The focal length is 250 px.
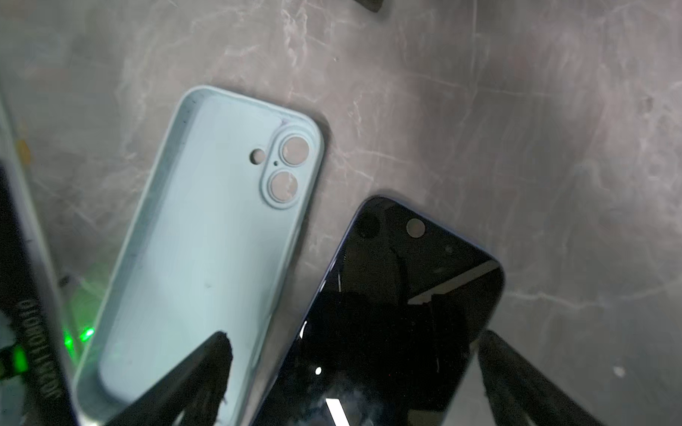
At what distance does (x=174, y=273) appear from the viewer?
0.124 metres

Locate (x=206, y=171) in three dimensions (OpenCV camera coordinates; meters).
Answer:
(-0.066, -0.019, 0.125)

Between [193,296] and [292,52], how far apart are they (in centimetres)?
12.3

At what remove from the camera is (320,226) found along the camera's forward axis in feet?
0.396

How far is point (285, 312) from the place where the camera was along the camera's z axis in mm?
120

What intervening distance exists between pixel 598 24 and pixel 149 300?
25.6 centimetres

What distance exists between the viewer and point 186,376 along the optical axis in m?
0.072

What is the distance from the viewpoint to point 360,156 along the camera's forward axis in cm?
12.2

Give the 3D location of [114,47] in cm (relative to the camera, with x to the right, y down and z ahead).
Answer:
(-11.8, -8.1, 13.2)

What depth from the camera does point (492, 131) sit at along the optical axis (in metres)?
0.119

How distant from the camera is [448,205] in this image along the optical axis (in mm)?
118

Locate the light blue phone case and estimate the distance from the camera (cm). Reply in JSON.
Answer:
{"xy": [209, 256], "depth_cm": 12.3}

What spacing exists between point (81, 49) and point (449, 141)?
0.195m

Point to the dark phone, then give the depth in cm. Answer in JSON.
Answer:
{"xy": [395, 314], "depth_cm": 11.5}

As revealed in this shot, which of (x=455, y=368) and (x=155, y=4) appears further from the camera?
(x=155, y=4)

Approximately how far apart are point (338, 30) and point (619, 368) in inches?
7.86

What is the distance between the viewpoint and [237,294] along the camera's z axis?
121mm
